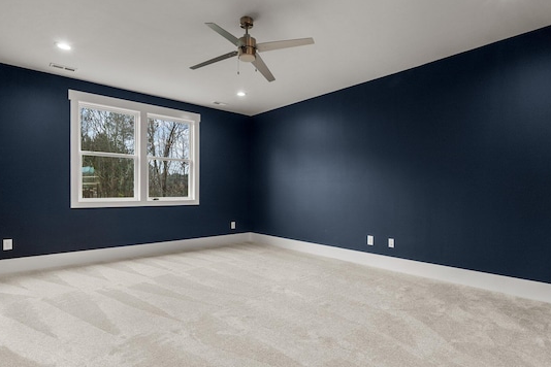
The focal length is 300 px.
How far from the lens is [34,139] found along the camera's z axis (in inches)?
153

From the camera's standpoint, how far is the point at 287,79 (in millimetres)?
4353

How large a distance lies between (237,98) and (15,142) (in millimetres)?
3187

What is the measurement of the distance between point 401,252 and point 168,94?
4303 mm

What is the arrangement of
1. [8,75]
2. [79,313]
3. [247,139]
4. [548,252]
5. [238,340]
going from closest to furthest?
[238,340]
[79,313]
[548,252]
[8,75]
[247,139]

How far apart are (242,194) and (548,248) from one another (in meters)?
4.72

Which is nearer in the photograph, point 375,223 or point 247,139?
point 375,223

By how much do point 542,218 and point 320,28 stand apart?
9.44ft

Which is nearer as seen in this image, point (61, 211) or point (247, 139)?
point (61, 211)

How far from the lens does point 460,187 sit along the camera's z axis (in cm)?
355

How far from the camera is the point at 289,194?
558 cm

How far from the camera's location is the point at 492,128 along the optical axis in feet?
10.9

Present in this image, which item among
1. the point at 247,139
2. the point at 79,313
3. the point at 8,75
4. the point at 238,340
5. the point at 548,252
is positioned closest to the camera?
the point at 238,340

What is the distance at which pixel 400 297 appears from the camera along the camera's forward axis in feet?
9.89

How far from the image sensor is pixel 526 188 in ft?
10.2

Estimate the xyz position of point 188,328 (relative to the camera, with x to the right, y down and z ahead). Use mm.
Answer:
(-677, 1124, 2256)

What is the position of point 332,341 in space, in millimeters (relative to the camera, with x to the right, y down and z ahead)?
(404, 1128, 2100)

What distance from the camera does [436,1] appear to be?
257cm

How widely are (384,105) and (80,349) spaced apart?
4312 mm

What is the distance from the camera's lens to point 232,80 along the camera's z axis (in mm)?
4314

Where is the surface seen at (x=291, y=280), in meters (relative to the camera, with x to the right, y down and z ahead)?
(0.19, 1.16, 3.52)

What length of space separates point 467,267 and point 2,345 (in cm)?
432

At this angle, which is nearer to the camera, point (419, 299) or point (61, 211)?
point (419, 299)
